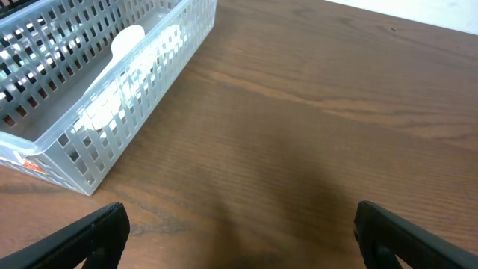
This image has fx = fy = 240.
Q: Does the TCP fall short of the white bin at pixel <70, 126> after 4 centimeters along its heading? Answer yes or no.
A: Yes
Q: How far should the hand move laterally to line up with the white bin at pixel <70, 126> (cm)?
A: left by 10.9
